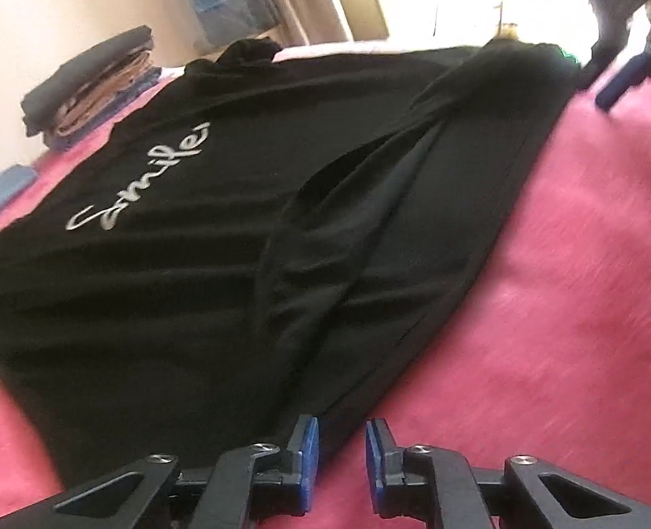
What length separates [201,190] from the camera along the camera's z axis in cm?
35.1

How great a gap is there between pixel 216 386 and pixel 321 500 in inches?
3.06

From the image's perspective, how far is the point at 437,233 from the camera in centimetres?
23.1

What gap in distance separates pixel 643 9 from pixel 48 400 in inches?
17.56

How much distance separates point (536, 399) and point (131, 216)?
331 mm

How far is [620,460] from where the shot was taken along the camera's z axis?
0.125 metres

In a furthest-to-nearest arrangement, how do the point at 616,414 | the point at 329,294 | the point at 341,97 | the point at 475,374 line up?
1. the point at 341,97
2. the point at 329,294
3. the point at 475,374
4. the point at 616,414

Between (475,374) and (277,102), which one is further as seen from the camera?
(277,102)

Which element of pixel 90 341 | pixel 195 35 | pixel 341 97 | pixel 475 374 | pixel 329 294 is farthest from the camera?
pixel 195 35

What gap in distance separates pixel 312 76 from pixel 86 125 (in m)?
0.490

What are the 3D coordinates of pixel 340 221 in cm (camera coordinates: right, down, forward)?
(0.8, -2.4, 26.0)

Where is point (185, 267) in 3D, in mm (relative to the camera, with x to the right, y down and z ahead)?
(-89, 1, 284)

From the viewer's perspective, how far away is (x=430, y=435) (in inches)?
6.27

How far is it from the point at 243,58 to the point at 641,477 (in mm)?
582

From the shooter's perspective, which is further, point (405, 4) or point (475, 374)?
point (405, 4)

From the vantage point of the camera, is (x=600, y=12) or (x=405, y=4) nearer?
(x=600, y=12)

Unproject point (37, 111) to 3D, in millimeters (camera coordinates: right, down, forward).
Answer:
(-489, -273, 649)

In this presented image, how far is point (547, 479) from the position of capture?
8.0 centimetres

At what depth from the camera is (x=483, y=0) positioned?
1.743 meters

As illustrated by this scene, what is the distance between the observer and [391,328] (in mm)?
198

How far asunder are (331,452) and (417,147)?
0.202 m

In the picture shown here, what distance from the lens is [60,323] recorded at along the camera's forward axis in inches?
11.24

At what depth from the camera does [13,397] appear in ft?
0.799
